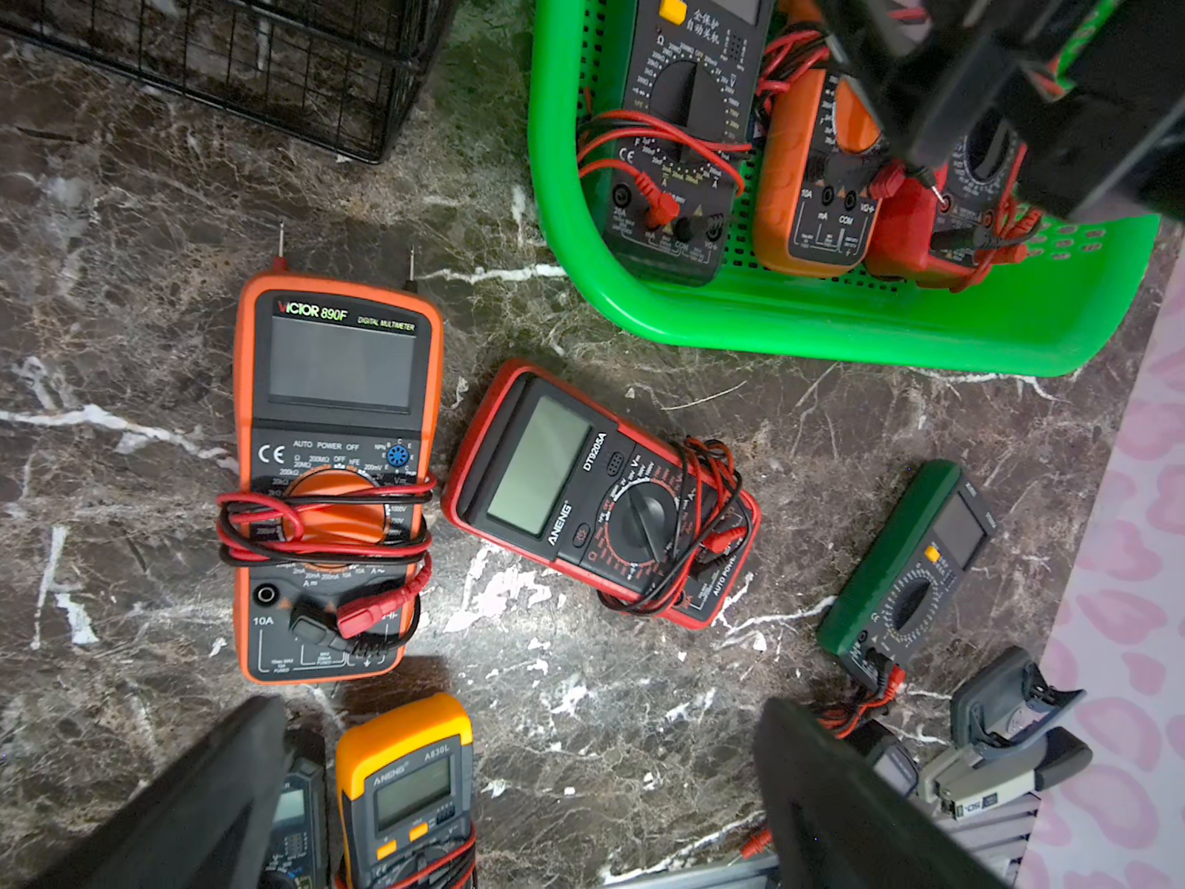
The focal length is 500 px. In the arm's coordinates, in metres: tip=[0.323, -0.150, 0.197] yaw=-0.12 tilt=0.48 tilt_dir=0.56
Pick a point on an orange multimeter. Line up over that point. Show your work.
Orange multimeter: pixel (321, 529)
Spot straight below the gripper: (403, 511)
Error right in the image ≈ -0.034 m
Error up in the image ≈ -0.001 m
Image right, in the arm's axes = (cos(yaw), sin(yaw)) = (cos(-0.12), sin(-0.12)) = (0.993, -0.120)
Image up, in the arm's axes = (-sin(yaw), cos(yaw)) = (0.120, 0.993)
Move = error right * image right + error up * image up = -0.034 * (0.993, -0.120) + (-0.001) * (0.120, 0.993) = (-0.034, 0.003) m
New position = tip + move = (0.323, -0.150) + (-0.034, 0.003) = (0.289, -0.147) m
Length of the move = sqrt((-0.034)^2 + 0.003^2) = 0.034 m
Lined up to begin with (within 0.02 m)? 0.034 >= 0.02, so no
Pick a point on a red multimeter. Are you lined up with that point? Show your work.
Red multimeter: pixel (637, 513)
Spot straight below the gripper: (403, 511)
Error right in the image ≈ 0.126 m
Error up in the image ≈ -0.017 m
Image right, in the arm's axes = (cos(yaw), sin(yaw)) = (cos(-0.12), sin(-0.12)) = (0.993, -0.120)
Image up, in the arm's axes = (-sin(yaw), cos(yaw)) = (0.120, 0.993)
Move = error right * image right + error up * image up = 0.126 * (0.993, -0.120) + (-0.017) * (0.120, 0.993) = (0.123, -0.032) m
New position = tip + move = (0.323, -0.150) + (0.123, -0.032) = (0.446, -0.182) m
Length of the move = sqrt(0.123^2 + (-0.032)^2) = 0.127 m
Lined up (within 0.02 m)? 0.127 >= 0.02, so no
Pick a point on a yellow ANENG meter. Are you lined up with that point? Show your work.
Yellow ANENG meter: pixel (405, 757)
Spot straight below the gripper: (403, 511)
Error right in the image ≈ -0.004 m
Error up in the image ≈ -0.121 m
Image right, in the arm's axes = (cos(yaw), sin(yaw)) = (cos(-0.12), sin(-0.12)) = (0.993, -0.120)
Image up, in the arm's axes = (-sin(yaw), cos(yaw)) = (0.120, 0.993)
Move = error right * image right + error up * image up = -0.004 * (0.993, -0.120) + (-0.121) * (0.120, 0.993) = (-0.018, -0.120) m
New position = tip + move = (0.323, -0.150) + (-0.018, -0.120) = (0.305, -0.270) m
Length of the move = sqrt((-0.018)^2 + (-0.120)^2) = 0.121 m
Lined up (within 0.02 m)? 0.121 >= 0.02, so no
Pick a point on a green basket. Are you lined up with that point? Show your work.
Green basket: pixel (1037, 319)
Spot straight below the gripper: (403, 511)
Error right in the image ≈ 0.366 m
Error up in the image ≈ 0.080 m
Image right, in the arm's axes = (cos(yaw), sin(yaw)) = (cos(-0.12), sin(-0.12)) = (0.993, -0.120)
Image up, in the arm's axes = (-sin(yaw), cos(yaw)) = (0.120, 0.993)
Move = error right * image right + error up * image up = 0.366 * (0.993, -0.120) + 0.080 * (0.120, 0.993) = (0.373, 0.036) m
New position = tip + move = (0.323, -0.150) + (0.373, 0.036) = (0.696, -0.114) m
Length of the move = sqrt(0.373^2 + 0.036^2) = 0.375 m
Lined up (within 0.02 m)? 0.375 >= 0.02, so no
